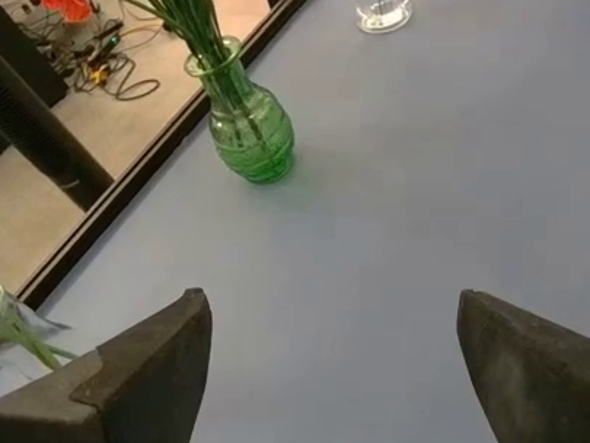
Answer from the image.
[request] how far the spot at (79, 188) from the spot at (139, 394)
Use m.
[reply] Straight line: 1.520 metres.
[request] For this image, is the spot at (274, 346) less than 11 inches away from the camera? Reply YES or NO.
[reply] NO.
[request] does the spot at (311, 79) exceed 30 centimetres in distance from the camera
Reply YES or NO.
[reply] YES.
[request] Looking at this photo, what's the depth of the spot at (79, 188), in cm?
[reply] It's roughly 144.0 centimetres from the lens.
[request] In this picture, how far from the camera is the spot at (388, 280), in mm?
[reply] Estimated at 364 millimetres.
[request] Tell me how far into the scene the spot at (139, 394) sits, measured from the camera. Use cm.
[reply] The spot at (139, 394) sits about 6.7 centimetres away.
